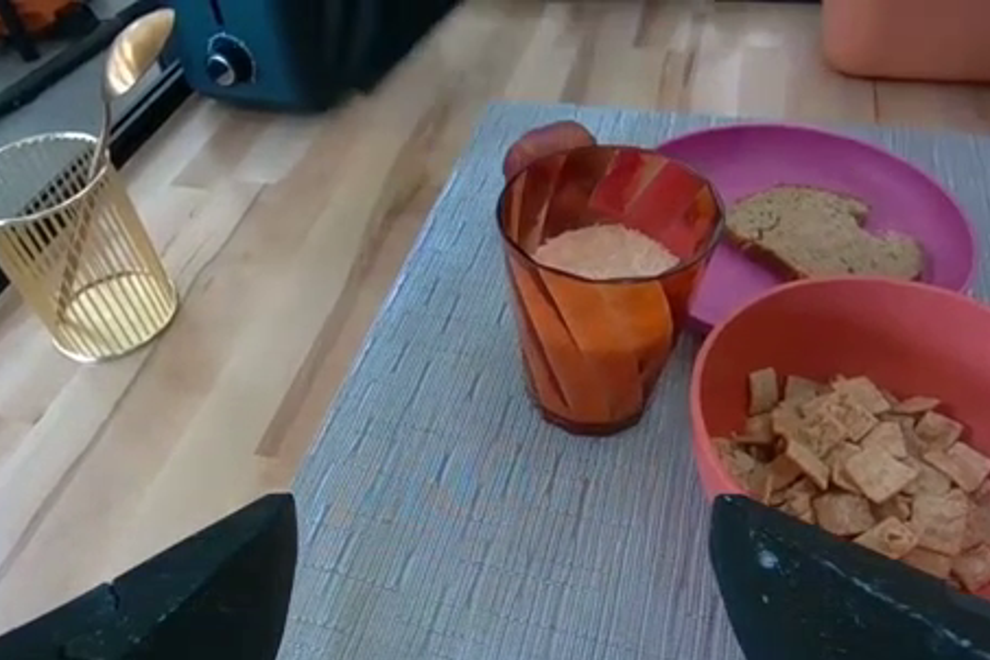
Lateral offset, tool tip to the gold spoon near [138, 44]?
(A) right 15.1 cm
(B) left 15.1 cm
(B)
Estimate how much forward motion is left before the fingertips come level with the gold spoon near [138, 44].
(A) 44.1 cm
(B) 26.5 cm
(B)
